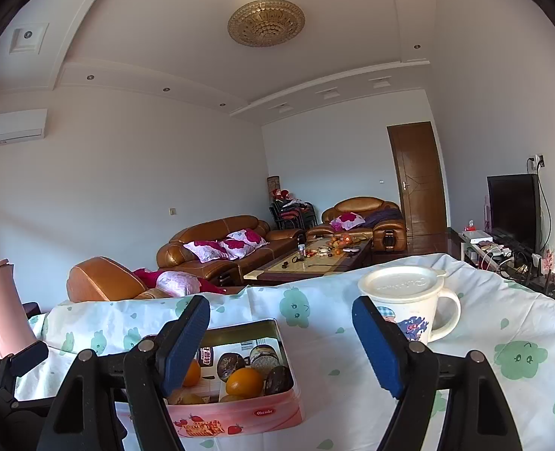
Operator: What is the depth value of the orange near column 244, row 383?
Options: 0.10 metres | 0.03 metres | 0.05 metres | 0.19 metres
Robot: 0.19 metres
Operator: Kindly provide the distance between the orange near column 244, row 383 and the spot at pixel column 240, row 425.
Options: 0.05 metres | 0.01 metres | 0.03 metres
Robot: 0.05 metres
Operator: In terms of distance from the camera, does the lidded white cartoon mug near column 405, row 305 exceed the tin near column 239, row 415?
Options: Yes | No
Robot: Yes
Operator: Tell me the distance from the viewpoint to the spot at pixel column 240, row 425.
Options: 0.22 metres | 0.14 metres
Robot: 0.14 metres
